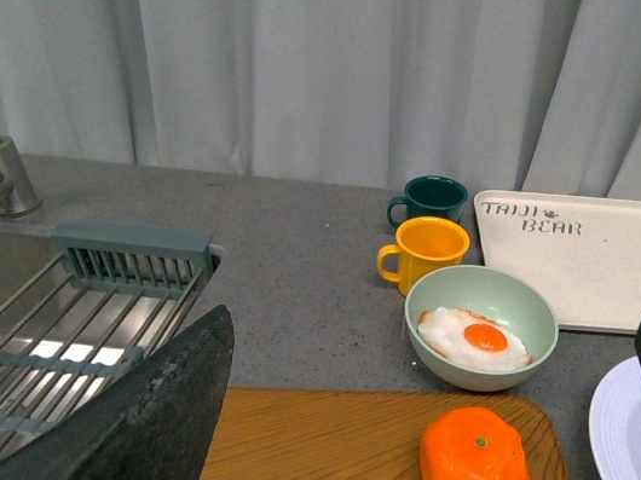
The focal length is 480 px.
Question: What distance along the pointing axis separates the jaws from the plate at pixel <619, 458>?
(1) 7cm
(2) 14cm
Answer: 2

Question: Left/right offset of the plate at pixel <619, 458> with respect to the end effector?
(1) left: 16cm
(2) right: 16cm
Answer: 2

Question: the move, not forward, that aims the claw at the wooden tray at pixel <294, 452>?
(1) right: 8cm, then up: 25cm
(2) right: 8cm, then down: 25cm
(3) left: 8cm, then up: 25cm
(4) left: 8cm, then down: 25cm
Answer: 4

Question: Tell me whether the jaws would still fall short of the wooden tray at pixel <294, 452> once pushed 6cm along their axis.
(1) Yes
(2) No
Answer: 1

